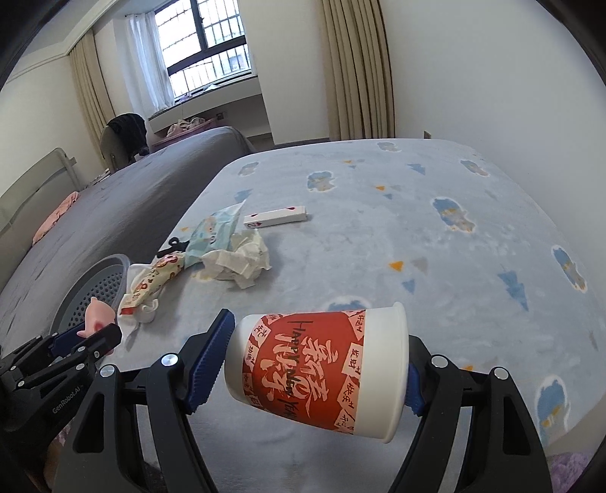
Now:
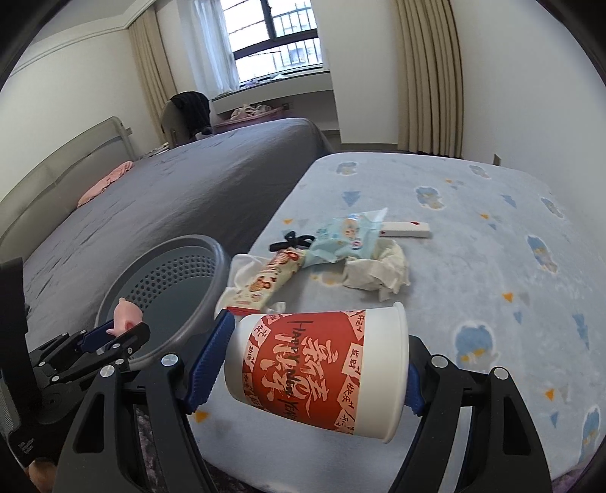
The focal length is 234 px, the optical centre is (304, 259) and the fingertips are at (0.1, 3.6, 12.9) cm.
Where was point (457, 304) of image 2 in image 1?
[327, 281]
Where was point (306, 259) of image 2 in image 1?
[185, 260]
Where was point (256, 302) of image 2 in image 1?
[134, 300]
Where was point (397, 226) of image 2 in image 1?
[273, 215]
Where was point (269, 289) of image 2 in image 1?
[145, 289]
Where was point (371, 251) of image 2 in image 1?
[227, 242]
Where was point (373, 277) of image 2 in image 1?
[221, 266]
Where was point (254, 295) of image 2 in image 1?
[134, 296]
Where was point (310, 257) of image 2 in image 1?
[187, 258]
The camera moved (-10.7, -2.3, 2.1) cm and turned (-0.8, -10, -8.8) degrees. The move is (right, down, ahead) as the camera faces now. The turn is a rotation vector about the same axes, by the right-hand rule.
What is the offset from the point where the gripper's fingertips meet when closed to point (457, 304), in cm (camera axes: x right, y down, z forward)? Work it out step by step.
Same point in image 1: (327, 281)
Lens distortion: too large to triangulate
Depth: about 21.2 cm
Right of the camera: about 16.7 cm
Down from the camera: about 4.9 cm
Offset = (right, down, depth) - fingertips = (16.7, 4.9, 21.2) - (0.1, 3.6, 12.9) = (16.6, 1.3, 8.3) cm
Is that point where the fingertips would close? no
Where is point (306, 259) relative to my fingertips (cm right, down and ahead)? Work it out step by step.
Same point in image 1: (185, 260)
Lens distortion: too large to triangulate
Depth: about 28.2 cm
Right of the camera = (x - centre x) * depth / focal length = (306 - 304) * 28.2 / 234 = 0.2 cm
Down from the camera = (y - centre y) * depth / focal length = (259 - 259) * 28.2 / 234 = 0.0 cm
Offset = (right, down, depth) - fingertips = (0.2, 0.0, 28.2) - (0.1, 3.6, 12.9) = (0.1, -3.6, 15.3) cm
Is that point where the fingertips would close? no
